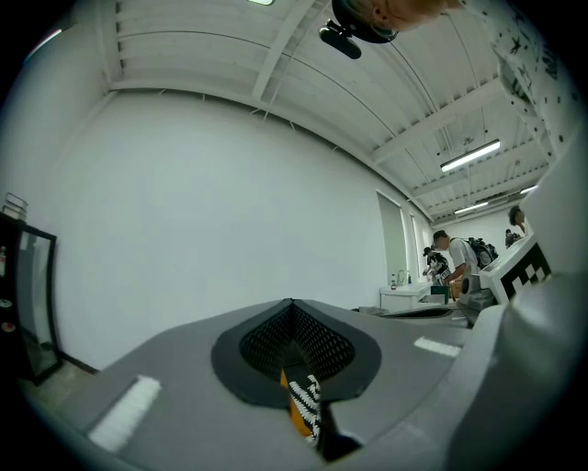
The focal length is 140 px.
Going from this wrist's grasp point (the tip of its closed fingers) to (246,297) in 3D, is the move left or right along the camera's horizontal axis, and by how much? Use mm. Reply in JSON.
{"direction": "left", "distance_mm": 332}

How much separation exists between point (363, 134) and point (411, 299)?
7.262ft

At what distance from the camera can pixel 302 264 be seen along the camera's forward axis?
3.717 ft

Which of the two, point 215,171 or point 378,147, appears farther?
point 378,147

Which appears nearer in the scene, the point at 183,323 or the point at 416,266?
the point at 183,323

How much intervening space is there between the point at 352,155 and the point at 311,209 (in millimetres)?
1462

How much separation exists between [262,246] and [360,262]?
3.734ft

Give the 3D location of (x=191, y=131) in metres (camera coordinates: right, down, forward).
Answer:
(-0.902, -0.907, 0.884)

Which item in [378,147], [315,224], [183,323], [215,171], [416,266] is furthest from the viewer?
[416,266]

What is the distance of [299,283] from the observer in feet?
3.546

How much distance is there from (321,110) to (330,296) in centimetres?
205.9

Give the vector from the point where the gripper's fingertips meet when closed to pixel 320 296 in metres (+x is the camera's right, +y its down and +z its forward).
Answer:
(0.218, 0.495, 1.033)

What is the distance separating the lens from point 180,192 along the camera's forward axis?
0.790 meters

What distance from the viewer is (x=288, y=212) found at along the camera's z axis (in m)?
1.176

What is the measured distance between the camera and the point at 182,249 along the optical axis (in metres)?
0.740

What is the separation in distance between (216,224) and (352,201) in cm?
153.1

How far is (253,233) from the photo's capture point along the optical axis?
39.17 inches

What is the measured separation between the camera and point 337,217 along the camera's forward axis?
1.457 meters

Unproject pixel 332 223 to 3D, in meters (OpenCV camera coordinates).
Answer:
(0.390, -0.114, 1.399)

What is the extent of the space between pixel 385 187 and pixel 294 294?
2629 mm

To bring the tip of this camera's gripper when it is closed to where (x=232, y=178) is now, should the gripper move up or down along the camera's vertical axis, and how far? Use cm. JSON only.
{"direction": "up", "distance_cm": 49.8}

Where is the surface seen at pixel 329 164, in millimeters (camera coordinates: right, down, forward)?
(444, -886, 1622)

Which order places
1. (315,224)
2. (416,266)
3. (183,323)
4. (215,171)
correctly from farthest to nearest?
(416,266) → (315,224) → (215,171) → (183,323)

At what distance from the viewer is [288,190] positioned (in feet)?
4.025

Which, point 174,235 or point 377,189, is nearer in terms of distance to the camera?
point 174,235

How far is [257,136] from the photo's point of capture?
3.945 ft

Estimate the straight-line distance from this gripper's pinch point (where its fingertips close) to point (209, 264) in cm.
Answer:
90.2
